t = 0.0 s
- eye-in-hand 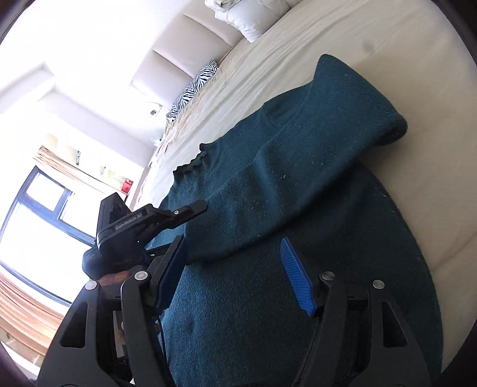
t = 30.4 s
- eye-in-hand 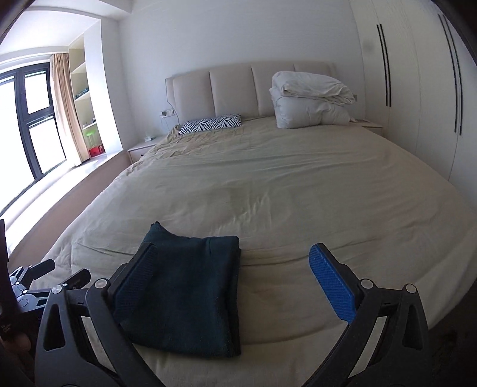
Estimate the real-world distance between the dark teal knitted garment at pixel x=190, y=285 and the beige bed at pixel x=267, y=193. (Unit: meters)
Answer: 0.391 m
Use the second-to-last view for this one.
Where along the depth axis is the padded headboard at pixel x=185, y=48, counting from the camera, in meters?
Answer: 1.169 m
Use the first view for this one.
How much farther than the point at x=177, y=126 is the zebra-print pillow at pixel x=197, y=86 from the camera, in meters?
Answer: 0.163 m
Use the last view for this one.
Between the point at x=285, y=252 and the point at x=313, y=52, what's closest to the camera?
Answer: the point at x=285, y=252
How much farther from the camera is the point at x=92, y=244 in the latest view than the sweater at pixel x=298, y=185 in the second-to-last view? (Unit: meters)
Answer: 0.310 m
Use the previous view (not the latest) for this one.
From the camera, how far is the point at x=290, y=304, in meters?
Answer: 0.111 m
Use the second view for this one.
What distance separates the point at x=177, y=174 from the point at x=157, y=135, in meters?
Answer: 1.538 m
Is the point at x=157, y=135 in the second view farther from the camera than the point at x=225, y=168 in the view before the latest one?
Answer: yes
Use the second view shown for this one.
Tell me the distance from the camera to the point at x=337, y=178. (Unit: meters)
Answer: 0.617 m
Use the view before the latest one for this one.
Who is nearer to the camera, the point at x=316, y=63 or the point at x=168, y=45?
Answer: the point at x=316, y=63
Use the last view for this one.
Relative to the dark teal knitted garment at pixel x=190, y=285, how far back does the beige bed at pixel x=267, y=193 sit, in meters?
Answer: 0.289 m
